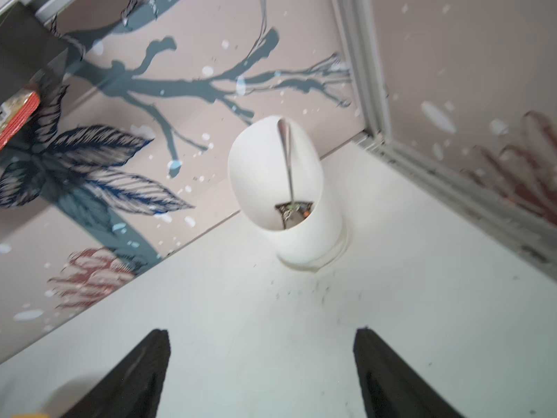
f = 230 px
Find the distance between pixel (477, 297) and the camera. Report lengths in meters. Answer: 0.252 m
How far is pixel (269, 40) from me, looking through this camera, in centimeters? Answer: 42.5 cm
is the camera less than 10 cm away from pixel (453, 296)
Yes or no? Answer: No
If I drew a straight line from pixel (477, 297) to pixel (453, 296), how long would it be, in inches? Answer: 0.7 in
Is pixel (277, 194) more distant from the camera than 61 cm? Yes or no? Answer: No
